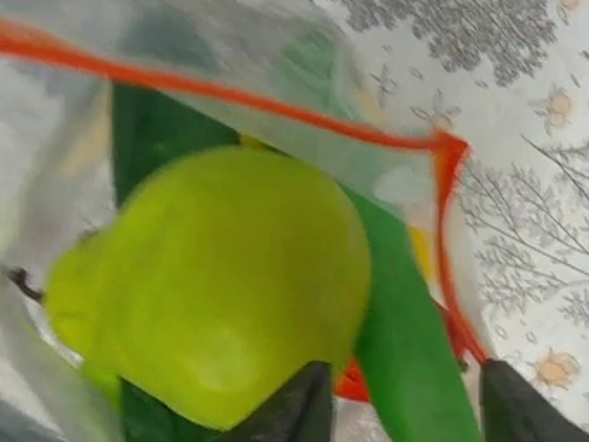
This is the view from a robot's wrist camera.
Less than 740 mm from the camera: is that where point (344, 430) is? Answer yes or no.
Yes
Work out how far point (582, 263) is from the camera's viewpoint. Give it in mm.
358
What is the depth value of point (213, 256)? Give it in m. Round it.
0.17
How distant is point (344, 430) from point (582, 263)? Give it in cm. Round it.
15
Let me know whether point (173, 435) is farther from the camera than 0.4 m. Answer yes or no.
No
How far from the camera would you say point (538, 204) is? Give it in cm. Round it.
36
